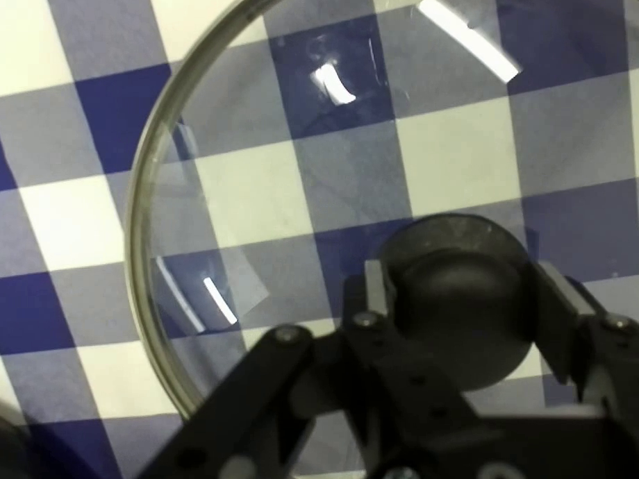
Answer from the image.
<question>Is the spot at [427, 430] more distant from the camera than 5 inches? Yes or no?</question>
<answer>no</answer>
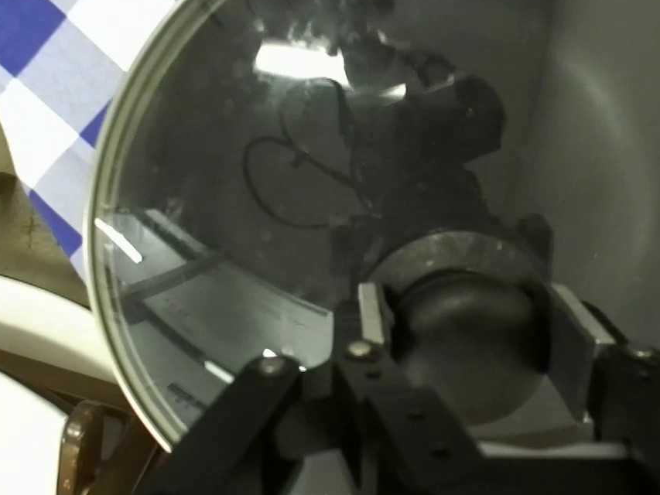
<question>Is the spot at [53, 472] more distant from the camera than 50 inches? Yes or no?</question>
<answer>no</answer>
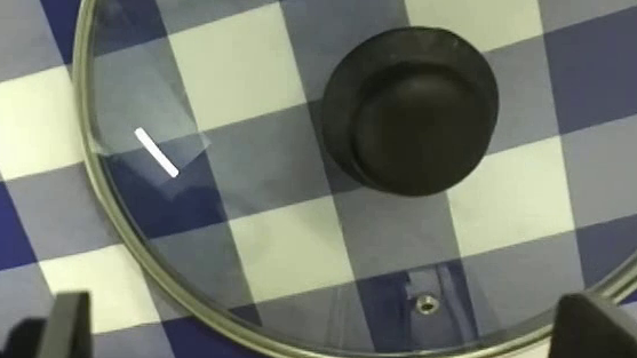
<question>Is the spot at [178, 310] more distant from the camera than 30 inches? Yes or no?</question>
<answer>no</answer>
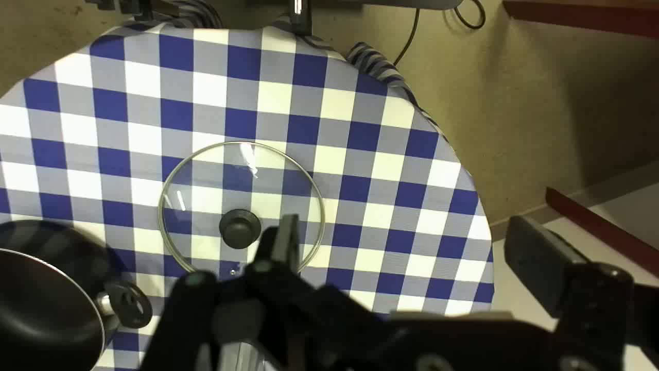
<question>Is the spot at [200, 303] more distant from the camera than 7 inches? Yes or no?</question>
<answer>no</answer>
